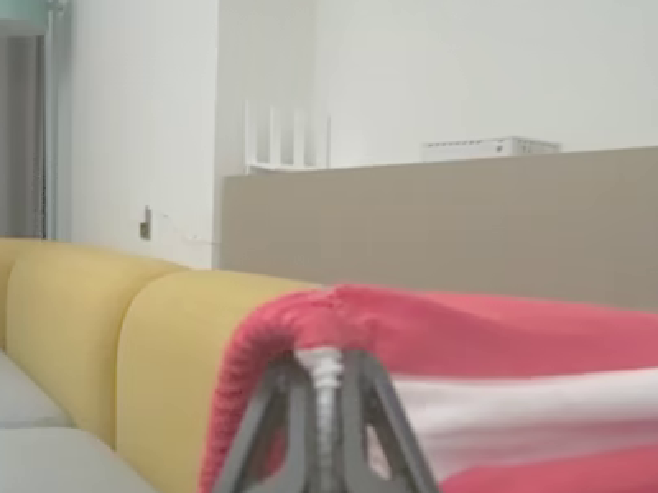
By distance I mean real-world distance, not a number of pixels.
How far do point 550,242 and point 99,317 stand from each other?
40.83 inches

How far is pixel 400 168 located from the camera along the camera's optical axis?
1.359m

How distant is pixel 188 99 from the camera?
7.088 feet

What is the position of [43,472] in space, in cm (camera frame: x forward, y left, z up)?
(126.2, 45.8, -36.4)

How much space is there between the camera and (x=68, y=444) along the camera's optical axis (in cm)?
144.4

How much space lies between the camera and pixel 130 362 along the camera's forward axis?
155.5cm

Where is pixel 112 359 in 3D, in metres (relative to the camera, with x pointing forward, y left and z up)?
(1.688, 0.458, -0.240)

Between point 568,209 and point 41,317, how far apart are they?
5.181ft

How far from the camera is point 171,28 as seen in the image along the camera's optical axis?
7.481ft

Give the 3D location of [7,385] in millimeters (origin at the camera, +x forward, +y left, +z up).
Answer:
(1942, 789, -342)

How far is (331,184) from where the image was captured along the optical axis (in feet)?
5.092

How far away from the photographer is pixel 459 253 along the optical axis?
1226mm

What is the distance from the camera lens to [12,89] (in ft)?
11.870

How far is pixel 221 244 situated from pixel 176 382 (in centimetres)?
69.1

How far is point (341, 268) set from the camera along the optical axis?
4.868 ft

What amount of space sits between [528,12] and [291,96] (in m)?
0.754
